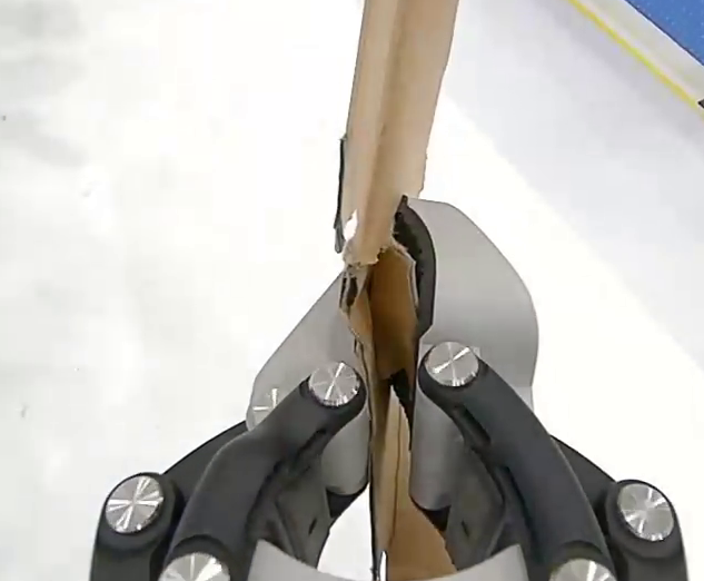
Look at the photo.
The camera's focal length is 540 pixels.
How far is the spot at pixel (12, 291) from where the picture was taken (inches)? Depth: 12.3 inches.
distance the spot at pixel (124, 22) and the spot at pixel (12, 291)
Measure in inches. The distance is about 10.3 inches.
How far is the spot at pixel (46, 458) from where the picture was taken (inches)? It's roughly 10.9 inches from the lens.
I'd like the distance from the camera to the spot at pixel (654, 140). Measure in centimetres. I'd say 190.4 centimetres.
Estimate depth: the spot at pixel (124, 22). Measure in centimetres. Maybe 44.6 centimetres.
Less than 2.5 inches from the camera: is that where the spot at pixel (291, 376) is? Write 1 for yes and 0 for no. 0
